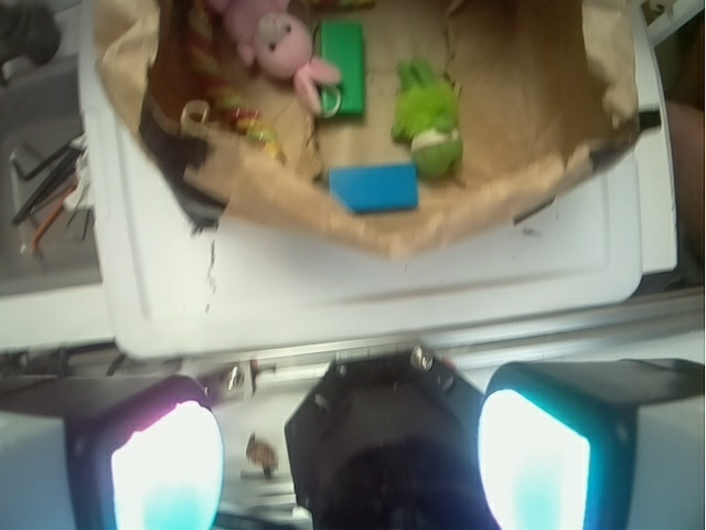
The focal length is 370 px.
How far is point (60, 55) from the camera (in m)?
0.274
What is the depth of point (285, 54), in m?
0.244
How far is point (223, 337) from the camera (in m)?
0.266
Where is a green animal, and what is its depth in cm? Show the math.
Position in the image: (427, 102)
Opposite edges: (418, 58), (431, 179)
Span in pixels = sqrt((431 - 418)**2 + (179 - 58)**2) = 122 px
Actual span ~ 8.2 cm
Depth = focal length * actual span / span in pixels = 370 * 8.2 / 122 = 24.9 cm
